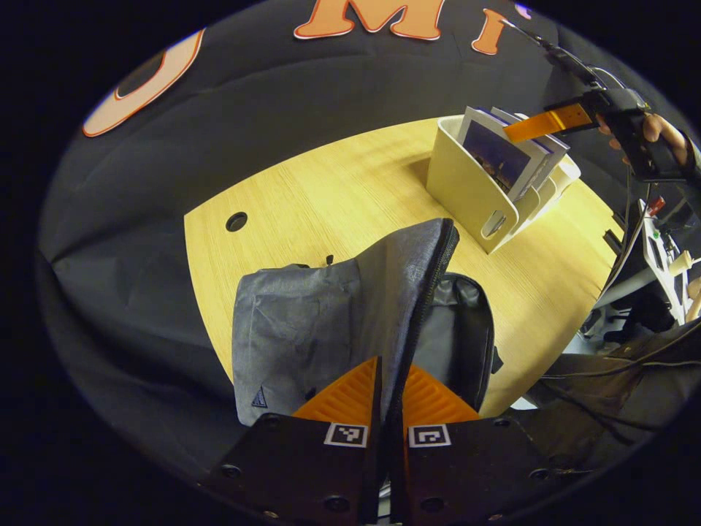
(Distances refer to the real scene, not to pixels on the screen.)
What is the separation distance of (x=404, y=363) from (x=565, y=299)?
0.477 m

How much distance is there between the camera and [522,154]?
235 mm

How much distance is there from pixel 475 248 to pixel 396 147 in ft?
1.281

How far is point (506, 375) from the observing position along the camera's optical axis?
0.285 m

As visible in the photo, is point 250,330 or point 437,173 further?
point 437,173

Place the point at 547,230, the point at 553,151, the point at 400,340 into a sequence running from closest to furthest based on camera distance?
the point at 400,340, the point at 553,151, the point at 547,230

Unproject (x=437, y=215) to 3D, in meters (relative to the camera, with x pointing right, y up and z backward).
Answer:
(0.175, 0.114, -0.448)

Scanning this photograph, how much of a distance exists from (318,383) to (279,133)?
1.965 ft

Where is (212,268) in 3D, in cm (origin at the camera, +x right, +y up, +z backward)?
(-30.1, -1.1, -44.5)

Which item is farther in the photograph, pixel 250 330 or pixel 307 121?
pixel 307 121

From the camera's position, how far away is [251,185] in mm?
548

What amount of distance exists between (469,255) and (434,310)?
0.535 feet

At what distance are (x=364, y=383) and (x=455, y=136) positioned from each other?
0.488 meters

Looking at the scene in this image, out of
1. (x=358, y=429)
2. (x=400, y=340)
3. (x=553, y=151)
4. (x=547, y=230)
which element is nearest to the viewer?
(x=358, y=429)

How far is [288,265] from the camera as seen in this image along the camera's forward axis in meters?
0.408

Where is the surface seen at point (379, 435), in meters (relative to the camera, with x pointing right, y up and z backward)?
(0.008, -0.072, -0.063)

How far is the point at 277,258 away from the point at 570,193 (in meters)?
0.863

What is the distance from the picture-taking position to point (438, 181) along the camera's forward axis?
1.397ft

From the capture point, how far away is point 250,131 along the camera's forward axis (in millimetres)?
427

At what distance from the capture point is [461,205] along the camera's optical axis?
40.0 cm

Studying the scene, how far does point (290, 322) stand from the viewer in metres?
0.344

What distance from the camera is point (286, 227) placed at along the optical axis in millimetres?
467

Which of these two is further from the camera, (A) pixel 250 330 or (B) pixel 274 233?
(B) pixel 274 233
